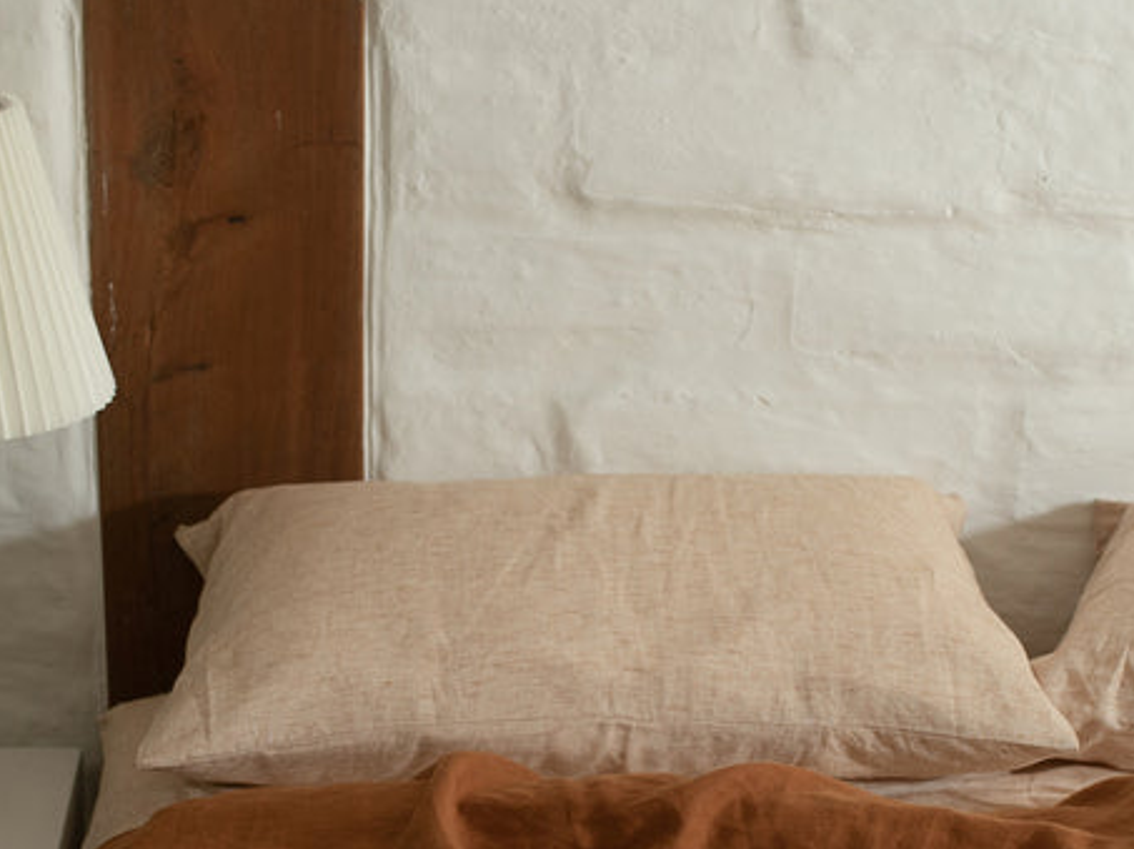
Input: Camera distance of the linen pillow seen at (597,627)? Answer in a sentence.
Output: The linen pillow seen at (597,627) lies at roughly 2.48 meters from the camera.
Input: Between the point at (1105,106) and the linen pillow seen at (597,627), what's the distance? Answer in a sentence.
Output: The distance from the point at (1105,106) to the linen pillow seen at (597,627) is 0.71 meters.
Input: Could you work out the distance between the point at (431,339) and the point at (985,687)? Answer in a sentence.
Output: A straight line from the point at (431,339) to the point at (985,687) would be 0.63 meters long.
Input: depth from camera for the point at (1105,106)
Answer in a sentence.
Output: From the lens, the point at (1105,106) is about 2.80 meters away.
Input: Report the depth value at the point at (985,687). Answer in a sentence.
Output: From where the picture was taken, the point at (985,687) is about 2.50 meters away.
